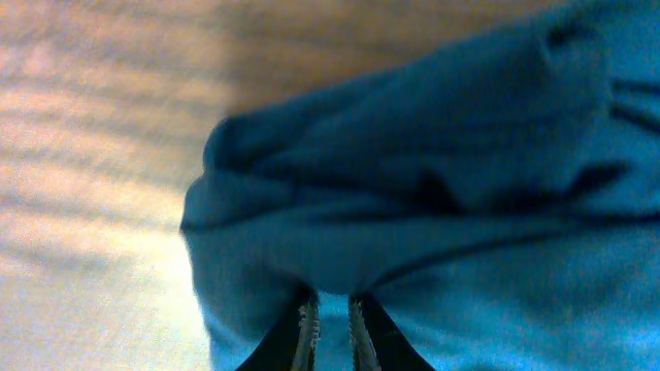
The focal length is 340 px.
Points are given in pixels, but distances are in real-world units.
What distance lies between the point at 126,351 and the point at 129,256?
0.040 metres

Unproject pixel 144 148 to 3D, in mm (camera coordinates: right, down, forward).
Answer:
(-56, -11, 99)

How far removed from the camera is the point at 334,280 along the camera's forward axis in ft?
0.338

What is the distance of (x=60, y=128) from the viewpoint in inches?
3.85

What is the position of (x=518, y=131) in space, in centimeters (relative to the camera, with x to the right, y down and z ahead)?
(5.3, -1.6, 9.5)

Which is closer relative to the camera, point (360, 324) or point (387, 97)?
point (360, 324)

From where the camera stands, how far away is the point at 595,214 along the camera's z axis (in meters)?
0.103

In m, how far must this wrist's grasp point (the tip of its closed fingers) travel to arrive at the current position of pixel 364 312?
0.022

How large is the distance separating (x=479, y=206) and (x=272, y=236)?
6.3cm

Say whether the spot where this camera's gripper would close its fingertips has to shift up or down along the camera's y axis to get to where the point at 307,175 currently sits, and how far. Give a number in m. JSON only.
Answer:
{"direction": "up", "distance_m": 0.037}

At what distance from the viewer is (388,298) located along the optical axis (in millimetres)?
109

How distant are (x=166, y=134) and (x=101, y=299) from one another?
0.065 meters

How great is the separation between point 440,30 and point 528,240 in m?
0.069

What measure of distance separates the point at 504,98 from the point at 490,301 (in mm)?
63

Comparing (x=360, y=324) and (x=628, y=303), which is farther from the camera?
(x=628, y=303)

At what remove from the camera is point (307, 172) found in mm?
98

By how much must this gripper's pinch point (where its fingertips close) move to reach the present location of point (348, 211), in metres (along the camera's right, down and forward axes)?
(0.006, -0.026, 0.005)

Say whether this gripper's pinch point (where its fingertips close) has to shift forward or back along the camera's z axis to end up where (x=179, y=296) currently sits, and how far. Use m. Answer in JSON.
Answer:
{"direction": "forward", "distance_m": 0.019}

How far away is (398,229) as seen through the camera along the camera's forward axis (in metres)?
0.102

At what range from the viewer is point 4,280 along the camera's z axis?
4.43 inches

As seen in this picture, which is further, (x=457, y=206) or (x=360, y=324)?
(x=457, y=206)

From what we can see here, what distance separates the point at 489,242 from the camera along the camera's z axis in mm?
104

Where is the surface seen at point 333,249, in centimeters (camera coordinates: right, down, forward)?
(0.0, 1.9, 10.0)

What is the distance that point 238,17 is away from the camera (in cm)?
8.9

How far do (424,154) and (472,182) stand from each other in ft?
0.057
